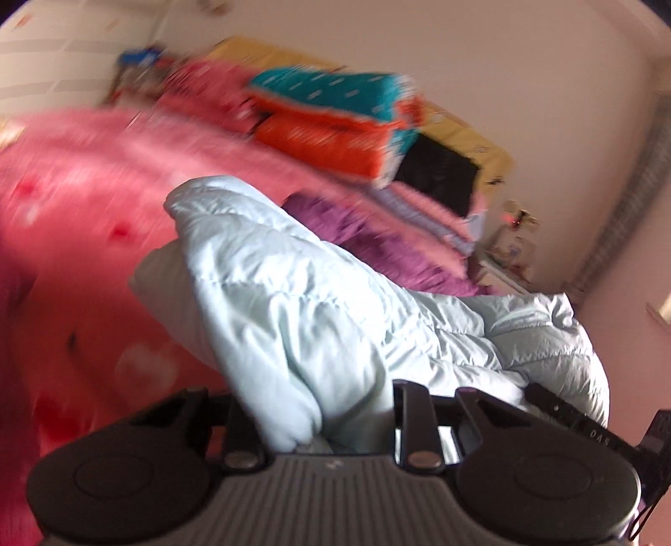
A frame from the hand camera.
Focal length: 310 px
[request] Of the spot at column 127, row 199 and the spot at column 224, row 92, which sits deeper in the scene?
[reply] The spot at column 224, row 92.
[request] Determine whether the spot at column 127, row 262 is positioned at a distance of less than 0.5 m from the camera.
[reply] Yes.
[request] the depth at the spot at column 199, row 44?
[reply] Approx. 1.51 m.
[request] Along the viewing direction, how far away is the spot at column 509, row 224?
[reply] Approx. 1.55 m.
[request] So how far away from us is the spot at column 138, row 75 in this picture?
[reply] Approx. 1.40 m.
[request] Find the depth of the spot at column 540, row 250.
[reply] Approx. 1.55 m.
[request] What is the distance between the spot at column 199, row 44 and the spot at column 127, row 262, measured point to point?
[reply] Approx. 2.19 m.
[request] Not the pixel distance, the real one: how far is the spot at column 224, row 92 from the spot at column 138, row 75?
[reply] Approx. 1.06 m.
